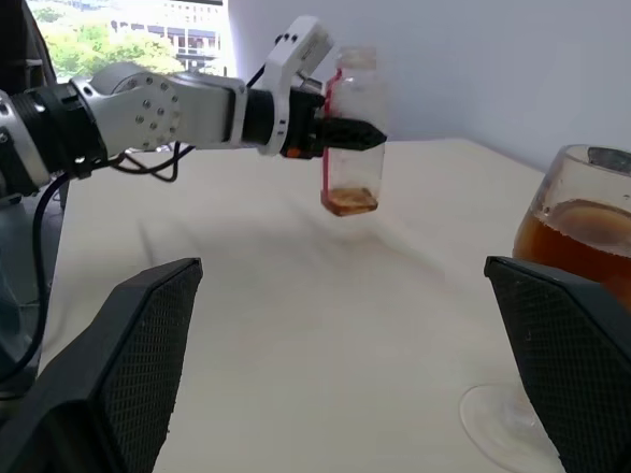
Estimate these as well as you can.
Input: What's the camera's distance to the drink at (x=350, y=200)? Report lengths in meters. Answer in JSON.
Output: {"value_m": 0.449}
Input: What's the camera's distance to the point at (x=122, y=462)? Report lengths in meters. Answer in JSON.
Output: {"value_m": 0.060}
Input: What's the camera's distance to the point at (x=217, y=119)? Report lengths in meters. Answer in JSON.
Output: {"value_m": 0.344}
Input: What's the camera's distance to the point at (x=356, y=381)? Report lengths in meters. Answer in JSON.
Output: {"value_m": 0.292}
Input: What's the camera's distance to the point at (x=123, y=401)? Report lengths in meters. Answer in JSON.
Output: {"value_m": 0.062}
Input: What's the camera's distance to the point at (x=301, y=89)? Report lengths in meters. Answer in JSON.
Output: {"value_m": 0.380}
Input: How far into the scene is the point at (x=52, y=158), counting from the camera? Report lengths in meters. Answer in JSON.
Output: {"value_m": 0.282}
